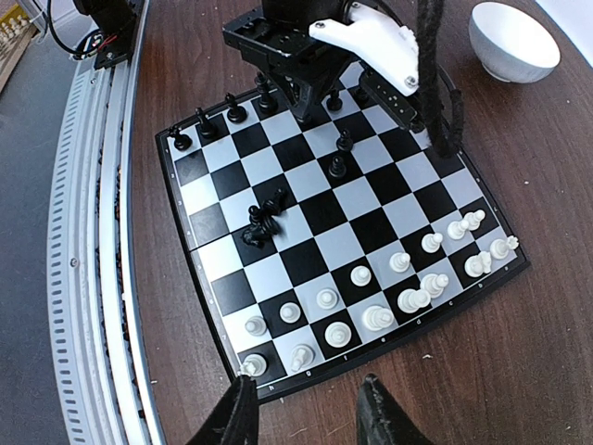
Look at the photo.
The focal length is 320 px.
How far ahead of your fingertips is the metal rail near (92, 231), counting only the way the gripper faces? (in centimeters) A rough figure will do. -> About 20 centimeters.
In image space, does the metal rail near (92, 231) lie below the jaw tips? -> No.
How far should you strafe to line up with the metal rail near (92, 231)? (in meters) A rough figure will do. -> Left by 0.23 meters.
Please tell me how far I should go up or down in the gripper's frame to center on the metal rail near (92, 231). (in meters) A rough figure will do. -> Down by 0.04 meters.
